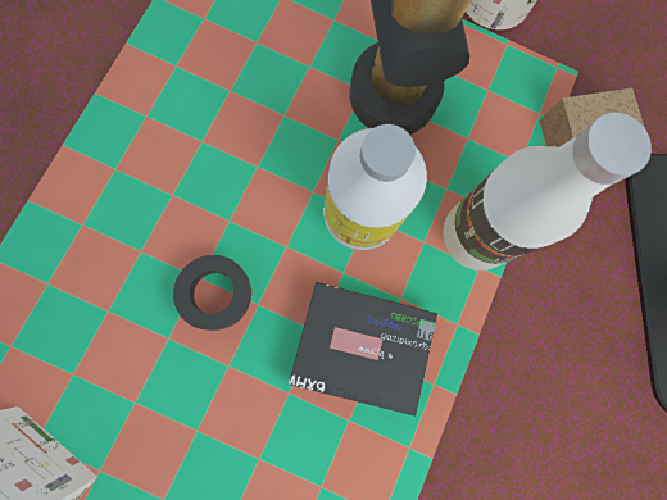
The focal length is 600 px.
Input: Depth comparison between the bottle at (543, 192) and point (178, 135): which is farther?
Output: Point (178, 135)
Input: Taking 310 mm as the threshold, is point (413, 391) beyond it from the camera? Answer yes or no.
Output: Yes
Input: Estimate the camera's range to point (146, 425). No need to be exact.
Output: 458 mm
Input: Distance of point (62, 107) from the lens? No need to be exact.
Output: 494 mm
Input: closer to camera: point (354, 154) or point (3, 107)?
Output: Point (354, 154)
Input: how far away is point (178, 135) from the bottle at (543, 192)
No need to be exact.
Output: 303 mm
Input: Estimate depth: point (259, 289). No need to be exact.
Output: 476 mm
